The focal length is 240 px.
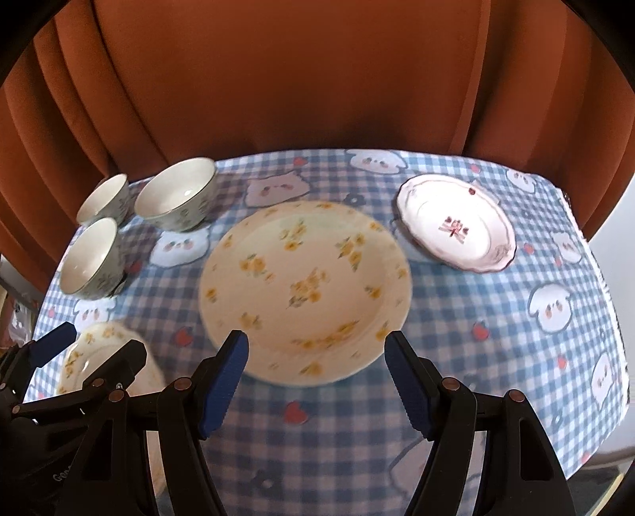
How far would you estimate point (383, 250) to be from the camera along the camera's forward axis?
0.789 ft

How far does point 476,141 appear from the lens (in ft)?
1.188

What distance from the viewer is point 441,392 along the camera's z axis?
2.59 inches

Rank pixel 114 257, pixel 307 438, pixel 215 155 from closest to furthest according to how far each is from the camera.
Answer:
pixel 307 438 < pixel 114 257 < pixel 215 155

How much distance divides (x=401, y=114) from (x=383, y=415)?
43.3 centimetres

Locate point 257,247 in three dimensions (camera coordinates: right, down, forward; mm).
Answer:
(-65, -28, 268)

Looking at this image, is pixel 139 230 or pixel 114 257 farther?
pixel 139 230

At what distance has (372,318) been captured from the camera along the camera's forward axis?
0.205 meters

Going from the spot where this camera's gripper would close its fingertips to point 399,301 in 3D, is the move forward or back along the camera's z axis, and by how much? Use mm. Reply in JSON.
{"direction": "forward", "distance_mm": 78}

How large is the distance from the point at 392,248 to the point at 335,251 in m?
0.063

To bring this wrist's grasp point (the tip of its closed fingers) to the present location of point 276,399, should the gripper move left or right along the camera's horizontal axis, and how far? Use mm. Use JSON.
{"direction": "left", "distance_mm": 37}

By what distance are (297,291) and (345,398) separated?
11.5cm

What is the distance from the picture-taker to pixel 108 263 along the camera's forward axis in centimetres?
21.3

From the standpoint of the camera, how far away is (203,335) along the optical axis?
23.2 cm

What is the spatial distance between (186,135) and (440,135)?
47.1cm

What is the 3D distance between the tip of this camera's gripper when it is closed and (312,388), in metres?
0.099

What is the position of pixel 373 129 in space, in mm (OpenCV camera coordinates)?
(102, -252, 369)

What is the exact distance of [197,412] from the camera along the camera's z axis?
0.198ft

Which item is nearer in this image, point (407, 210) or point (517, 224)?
point (407, 210)

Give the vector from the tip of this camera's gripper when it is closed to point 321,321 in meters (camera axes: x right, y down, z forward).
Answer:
(0.004, 0.010, 0.100)

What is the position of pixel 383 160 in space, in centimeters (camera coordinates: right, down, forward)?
(12.1, -19.8, 38.8)

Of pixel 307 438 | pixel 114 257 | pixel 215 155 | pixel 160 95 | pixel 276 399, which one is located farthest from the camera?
pixel 215 155

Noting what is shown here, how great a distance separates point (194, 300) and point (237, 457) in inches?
6.92

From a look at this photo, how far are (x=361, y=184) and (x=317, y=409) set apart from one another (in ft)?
1.015

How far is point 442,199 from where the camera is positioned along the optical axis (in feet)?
1.036

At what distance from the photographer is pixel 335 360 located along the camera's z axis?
0.183 metres

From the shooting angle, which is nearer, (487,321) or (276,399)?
(276,399)
